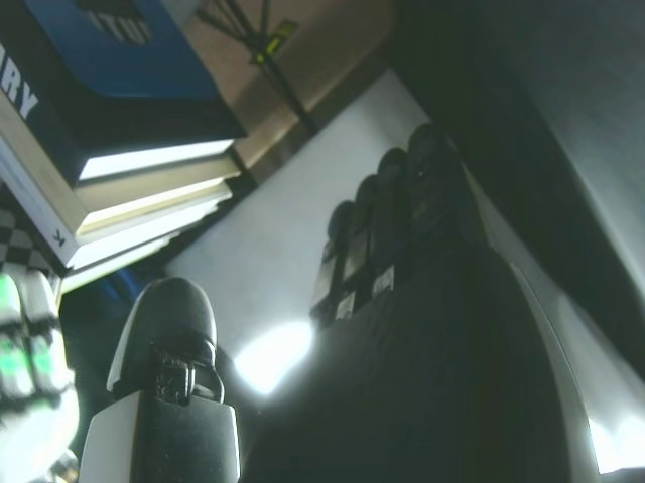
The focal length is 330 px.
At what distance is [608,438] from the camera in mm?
666

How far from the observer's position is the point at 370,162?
408 millimetres

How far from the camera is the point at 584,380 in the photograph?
2.115 feet

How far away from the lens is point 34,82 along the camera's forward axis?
19.0 centimetres

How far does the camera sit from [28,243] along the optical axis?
26.3cm

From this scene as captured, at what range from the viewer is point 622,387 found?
2.019ft

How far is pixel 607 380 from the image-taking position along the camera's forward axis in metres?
0.624

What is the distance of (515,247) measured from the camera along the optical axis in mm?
593
